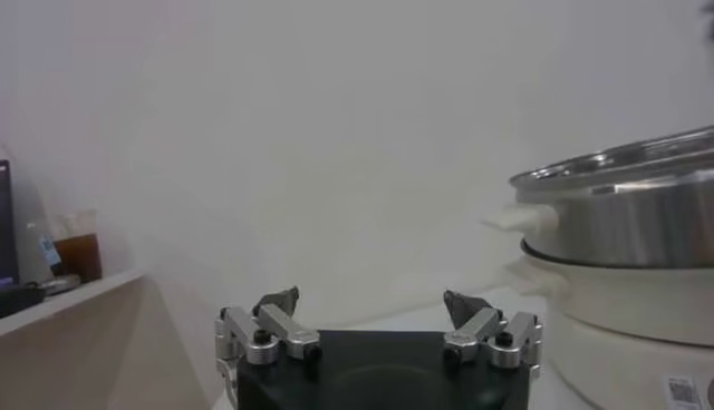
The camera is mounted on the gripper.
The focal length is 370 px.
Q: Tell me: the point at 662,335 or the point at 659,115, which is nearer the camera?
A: The point at 662,335 is nearer.
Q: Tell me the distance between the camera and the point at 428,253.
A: The depth is 69.0 cm.
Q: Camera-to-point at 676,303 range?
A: Estimated at 25.4 cm.
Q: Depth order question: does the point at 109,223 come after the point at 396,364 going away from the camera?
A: Yep
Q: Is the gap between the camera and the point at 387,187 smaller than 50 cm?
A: Nope
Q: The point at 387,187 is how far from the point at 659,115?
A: Estimated: 51.8 cm.
